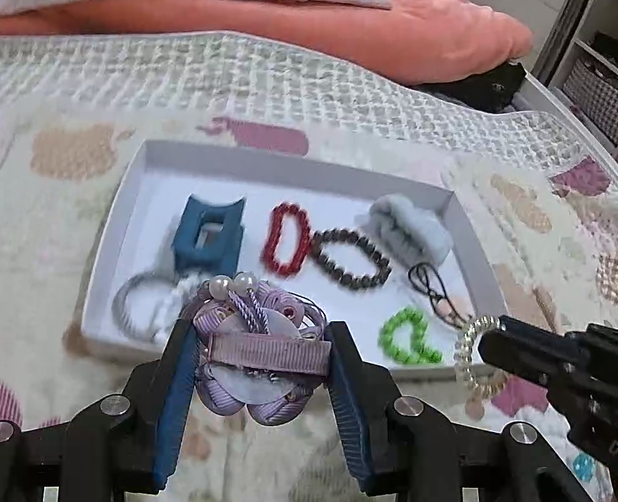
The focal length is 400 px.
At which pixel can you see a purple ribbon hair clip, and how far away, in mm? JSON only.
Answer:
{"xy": [257, 359], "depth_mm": 110}

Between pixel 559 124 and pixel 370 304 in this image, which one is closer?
pixel 370 304

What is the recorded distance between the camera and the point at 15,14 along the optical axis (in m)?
0.412

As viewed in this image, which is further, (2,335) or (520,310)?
(520,310)

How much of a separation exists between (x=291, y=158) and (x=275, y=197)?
0.041 meters

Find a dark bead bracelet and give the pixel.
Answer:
[350, 258]

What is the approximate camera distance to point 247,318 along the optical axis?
0.114 meters

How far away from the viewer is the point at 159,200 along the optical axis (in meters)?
0.336

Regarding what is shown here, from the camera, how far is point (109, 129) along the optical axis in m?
0.393

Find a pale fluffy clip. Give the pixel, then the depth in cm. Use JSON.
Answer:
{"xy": [411, 227], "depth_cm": 35.4}

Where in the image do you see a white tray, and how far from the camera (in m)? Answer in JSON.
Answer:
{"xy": [161, 180], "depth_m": 0.354}

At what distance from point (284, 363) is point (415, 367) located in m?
0.182

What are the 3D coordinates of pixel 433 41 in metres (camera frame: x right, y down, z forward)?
(0.244, -0.384, 0.640)

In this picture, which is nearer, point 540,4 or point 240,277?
point 240,277

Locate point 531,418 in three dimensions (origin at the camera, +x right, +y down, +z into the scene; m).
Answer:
(0.205, 0.149, 0.294)

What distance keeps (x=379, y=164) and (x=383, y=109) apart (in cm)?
14.4

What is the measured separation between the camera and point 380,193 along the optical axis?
42.1 cm

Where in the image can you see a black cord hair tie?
(433, 287)

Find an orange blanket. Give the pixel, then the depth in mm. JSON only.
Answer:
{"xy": [264, 19], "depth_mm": 535}

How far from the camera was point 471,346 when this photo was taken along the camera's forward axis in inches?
7.35

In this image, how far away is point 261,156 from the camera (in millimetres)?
375

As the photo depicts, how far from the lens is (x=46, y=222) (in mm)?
288
